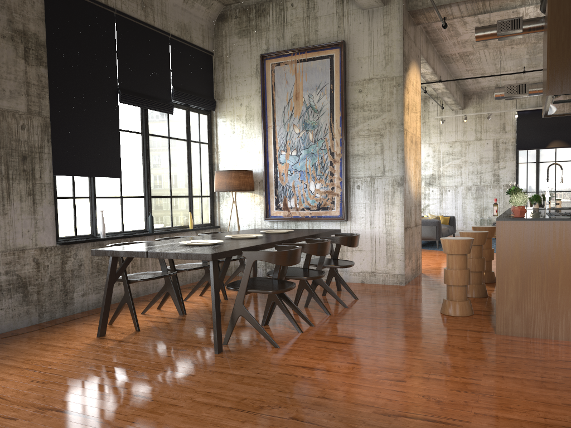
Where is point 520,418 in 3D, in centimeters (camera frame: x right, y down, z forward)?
(158, 127, 333)

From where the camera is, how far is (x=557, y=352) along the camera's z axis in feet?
15.4

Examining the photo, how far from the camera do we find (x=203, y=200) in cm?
962

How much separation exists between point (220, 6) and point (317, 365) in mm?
7643

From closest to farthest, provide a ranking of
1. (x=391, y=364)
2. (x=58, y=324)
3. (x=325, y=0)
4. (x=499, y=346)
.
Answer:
1. (x=391, y=364)
2. (x=499, y=346)
3. (x=58, y=324)
4. (x=325, y=0)

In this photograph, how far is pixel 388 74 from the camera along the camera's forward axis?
828 centimetres

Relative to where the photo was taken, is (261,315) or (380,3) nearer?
(261,315)

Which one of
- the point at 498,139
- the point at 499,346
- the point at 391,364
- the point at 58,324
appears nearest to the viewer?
the point at 391,364

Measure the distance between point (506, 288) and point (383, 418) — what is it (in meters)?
2.63

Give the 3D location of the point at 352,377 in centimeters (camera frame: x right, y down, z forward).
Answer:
(56, 124, 416)

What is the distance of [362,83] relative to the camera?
848cm

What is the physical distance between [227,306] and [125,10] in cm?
479

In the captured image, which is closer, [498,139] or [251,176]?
[251,176]

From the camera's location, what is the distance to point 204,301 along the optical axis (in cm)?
742

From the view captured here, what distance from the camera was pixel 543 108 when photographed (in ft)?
19.9

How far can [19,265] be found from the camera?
603 cm

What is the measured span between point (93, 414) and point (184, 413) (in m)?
0.65

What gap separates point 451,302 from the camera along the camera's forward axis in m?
6.23

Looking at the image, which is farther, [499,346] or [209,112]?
[209,112]

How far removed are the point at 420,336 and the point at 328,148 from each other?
4.36 m

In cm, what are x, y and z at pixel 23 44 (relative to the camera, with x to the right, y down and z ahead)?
(-322, -227, 606)

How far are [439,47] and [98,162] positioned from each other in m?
9.28

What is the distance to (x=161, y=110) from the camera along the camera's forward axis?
329 inches
